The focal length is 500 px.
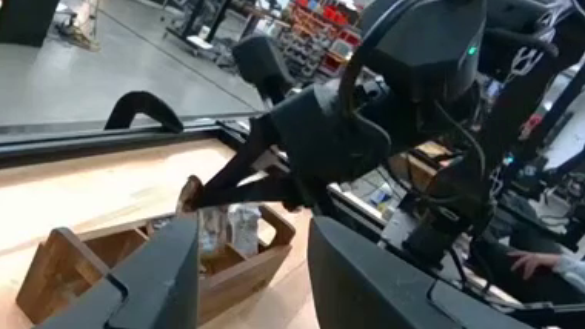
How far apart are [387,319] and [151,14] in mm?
4938

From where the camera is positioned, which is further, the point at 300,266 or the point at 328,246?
the point at 300,266

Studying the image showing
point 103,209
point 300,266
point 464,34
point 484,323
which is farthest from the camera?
point 300,266

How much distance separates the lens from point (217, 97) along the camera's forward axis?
161.98 inches

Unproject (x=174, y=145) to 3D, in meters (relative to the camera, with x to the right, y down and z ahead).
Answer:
(-0.171, -0.028, 0.705)

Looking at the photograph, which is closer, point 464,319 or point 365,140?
point 464,319

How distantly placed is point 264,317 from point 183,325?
1.318ft

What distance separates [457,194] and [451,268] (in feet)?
0.51

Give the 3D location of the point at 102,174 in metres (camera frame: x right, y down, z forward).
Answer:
(-0.208, 0.011, 0.523)

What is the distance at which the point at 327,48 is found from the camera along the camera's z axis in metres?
4.37

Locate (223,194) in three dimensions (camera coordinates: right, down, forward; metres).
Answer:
(-0.055, 0.024, 0.392)

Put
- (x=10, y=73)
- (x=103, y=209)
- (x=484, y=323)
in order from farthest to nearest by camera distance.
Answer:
1. (x=10, y=73)
2. (x=103, y=209)
3. (x=484, y=323)

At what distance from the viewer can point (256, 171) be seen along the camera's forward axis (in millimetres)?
391

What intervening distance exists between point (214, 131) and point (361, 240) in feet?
2.38

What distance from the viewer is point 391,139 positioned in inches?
14.24

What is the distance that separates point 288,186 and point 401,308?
0.991 feet

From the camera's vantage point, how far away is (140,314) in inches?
2.47

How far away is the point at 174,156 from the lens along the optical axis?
673 millimetres

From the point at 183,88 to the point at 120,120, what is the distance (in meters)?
3.26

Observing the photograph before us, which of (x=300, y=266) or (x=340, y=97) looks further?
(x=300, y=266)

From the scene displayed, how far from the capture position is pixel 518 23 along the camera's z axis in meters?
0.38

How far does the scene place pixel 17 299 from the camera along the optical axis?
309 millimetres

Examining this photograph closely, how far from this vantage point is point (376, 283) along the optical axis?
0.260ft
